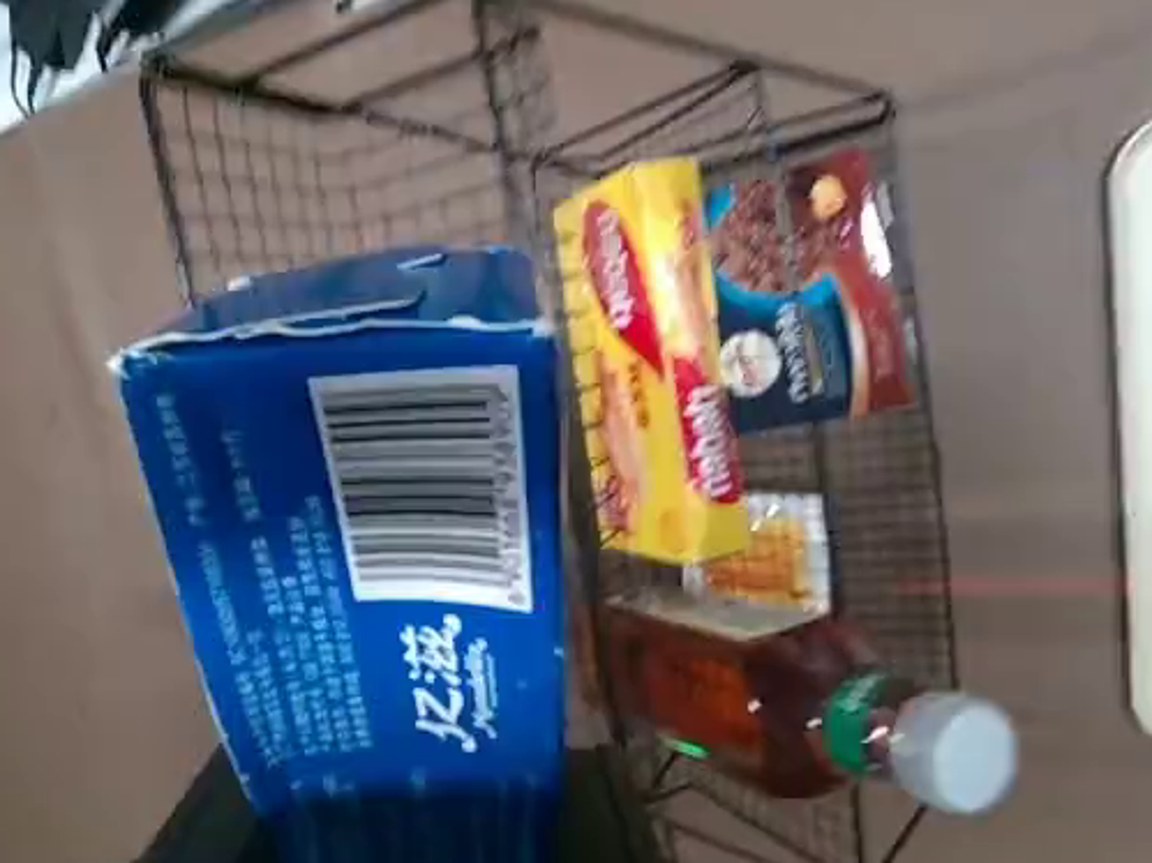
The physical length of the yellow box comes to roughly 20 cm.
The camera sees the yellow box at a depth of 44 cm.
The packet at [818, 354] appears at a camera distance of 55 cm.
